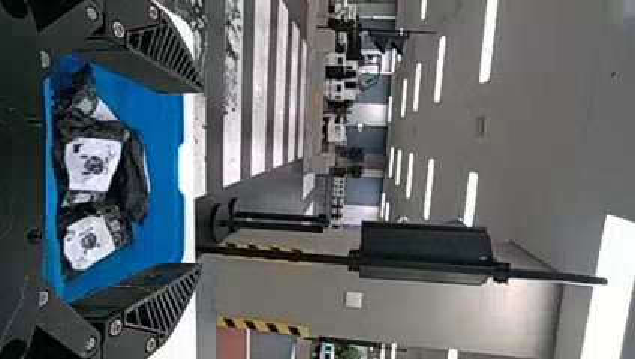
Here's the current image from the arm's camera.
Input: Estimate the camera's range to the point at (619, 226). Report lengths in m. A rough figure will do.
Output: 1.9
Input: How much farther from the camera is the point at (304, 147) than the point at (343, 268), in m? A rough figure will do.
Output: 4.4
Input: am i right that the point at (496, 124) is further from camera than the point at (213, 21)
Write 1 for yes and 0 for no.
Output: 1
